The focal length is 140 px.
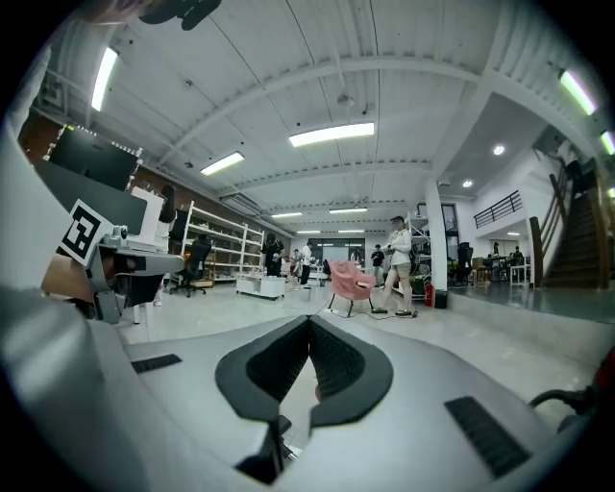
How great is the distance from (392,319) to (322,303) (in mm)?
1348

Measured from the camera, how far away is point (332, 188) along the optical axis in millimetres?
3957

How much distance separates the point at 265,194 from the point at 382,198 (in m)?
3.746

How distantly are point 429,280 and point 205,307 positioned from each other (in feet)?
14.341

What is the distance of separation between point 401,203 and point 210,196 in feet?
19.959

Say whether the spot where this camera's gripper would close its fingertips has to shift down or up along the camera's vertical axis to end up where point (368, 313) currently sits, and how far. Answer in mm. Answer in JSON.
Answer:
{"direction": "down", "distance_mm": 1055}

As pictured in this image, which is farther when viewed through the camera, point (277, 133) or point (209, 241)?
point (209, 241)

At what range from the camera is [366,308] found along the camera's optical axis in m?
2.376

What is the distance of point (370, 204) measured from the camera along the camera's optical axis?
14.771 ft

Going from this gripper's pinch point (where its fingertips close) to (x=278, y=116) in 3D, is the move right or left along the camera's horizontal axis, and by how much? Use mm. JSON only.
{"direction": "left", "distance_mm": 505}

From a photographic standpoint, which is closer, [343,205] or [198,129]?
[198,129]

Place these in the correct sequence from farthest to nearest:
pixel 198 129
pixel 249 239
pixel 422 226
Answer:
1. pixel 249 239
2. pixel 422 226
3. pixel 198 129

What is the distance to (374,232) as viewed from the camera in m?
5.195

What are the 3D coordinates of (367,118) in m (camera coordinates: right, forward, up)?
(0.858, 1.710, 1.916)

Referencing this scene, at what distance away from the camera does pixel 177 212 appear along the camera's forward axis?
2584 millimetres

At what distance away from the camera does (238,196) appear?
403.8 centimetres

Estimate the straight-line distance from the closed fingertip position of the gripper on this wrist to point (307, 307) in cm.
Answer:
253.8

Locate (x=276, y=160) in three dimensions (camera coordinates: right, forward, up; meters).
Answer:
(-0.765, 2.882, 1.838)

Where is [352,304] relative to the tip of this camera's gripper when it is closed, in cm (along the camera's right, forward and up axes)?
(61.5, 190.8, -83.0)

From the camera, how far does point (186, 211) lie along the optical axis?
2.799 metres

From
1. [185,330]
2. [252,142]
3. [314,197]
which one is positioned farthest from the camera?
[314,197]

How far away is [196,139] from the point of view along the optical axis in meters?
2.029

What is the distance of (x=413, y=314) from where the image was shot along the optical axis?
71.15 inches

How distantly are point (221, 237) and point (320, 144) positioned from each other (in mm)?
3559

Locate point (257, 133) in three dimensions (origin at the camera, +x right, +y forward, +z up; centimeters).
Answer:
(-95.2, 209.8, 196.6)

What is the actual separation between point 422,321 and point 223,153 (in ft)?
15.270

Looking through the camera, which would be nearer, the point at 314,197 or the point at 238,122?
the point at 238,122
